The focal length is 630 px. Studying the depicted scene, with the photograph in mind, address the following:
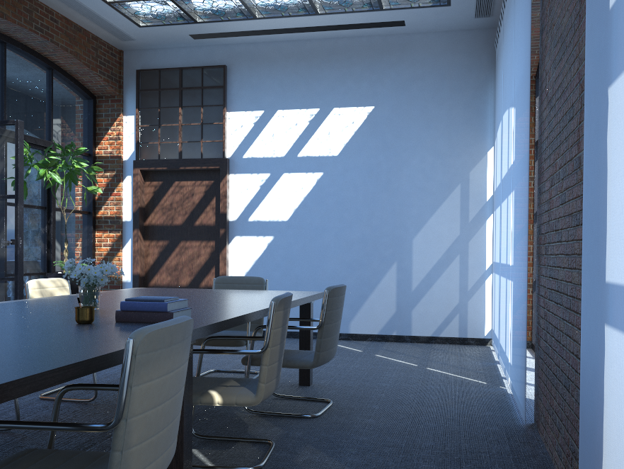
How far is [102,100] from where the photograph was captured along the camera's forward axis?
9102 mm

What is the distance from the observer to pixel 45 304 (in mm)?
3948

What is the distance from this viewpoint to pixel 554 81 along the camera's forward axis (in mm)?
3622

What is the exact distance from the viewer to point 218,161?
865cm

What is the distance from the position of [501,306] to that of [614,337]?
4518 mm

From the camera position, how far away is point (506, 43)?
6.24 meters

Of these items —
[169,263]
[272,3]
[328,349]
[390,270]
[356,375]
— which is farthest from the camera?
[169,263]

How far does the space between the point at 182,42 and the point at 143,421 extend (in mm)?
7574

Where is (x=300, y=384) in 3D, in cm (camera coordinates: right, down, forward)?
(-10, 130, 540)

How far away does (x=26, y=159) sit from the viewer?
7.16m

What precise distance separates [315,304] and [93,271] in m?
5.07

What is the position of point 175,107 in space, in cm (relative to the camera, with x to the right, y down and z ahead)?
(-190, -176, 884)

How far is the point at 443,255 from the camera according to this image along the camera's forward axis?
315 inches

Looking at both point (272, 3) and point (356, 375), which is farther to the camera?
point (272, 3)

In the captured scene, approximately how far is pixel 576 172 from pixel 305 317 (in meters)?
3.00

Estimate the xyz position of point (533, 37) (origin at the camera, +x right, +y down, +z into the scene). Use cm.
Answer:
(243, -216, 695)

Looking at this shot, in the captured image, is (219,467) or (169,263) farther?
(169,263)

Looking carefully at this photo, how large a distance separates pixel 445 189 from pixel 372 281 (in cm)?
151

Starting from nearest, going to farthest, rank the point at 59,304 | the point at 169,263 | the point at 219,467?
the point at 219,467 → the point at 59,304 → the point at 169,263

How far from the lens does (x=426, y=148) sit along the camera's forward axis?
8112 millimetres

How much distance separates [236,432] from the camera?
156 inches

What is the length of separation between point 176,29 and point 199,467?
20.9 ft

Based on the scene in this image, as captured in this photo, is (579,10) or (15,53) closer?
(579,10)
